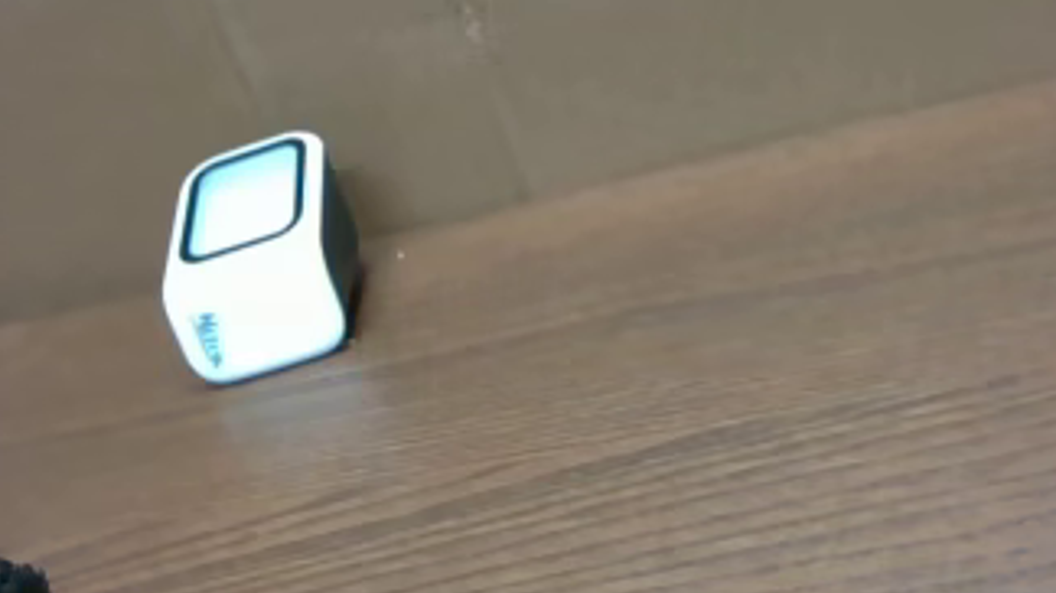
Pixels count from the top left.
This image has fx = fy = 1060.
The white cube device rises 8.5 centimeters from the table.
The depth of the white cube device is 54.1 centimeters.
